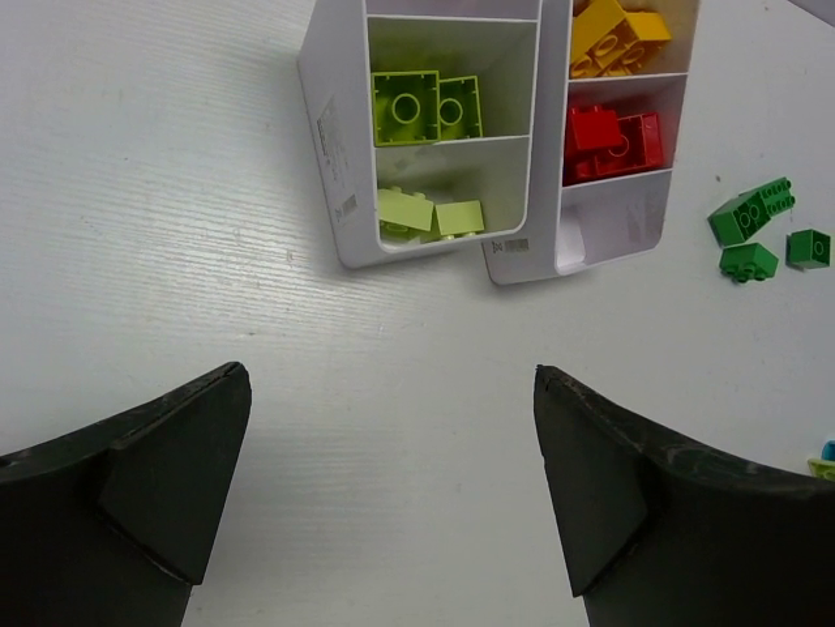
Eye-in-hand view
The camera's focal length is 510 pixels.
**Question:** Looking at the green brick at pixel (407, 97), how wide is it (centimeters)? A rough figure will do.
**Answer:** 3 centimeters, roughly.

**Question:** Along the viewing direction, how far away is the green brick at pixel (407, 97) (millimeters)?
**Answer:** It's about 238 millimeters away.

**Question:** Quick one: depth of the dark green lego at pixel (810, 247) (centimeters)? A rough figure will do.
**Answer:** About 49 centimeters.

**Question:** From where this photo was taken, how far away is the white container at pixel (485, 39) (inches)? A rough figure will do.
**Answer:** Roughly 10 inches from the viewpoint.

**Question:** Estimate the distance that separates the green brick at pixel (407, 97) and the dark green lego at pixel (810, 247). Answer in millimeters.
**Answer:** I get 468 millimeters.

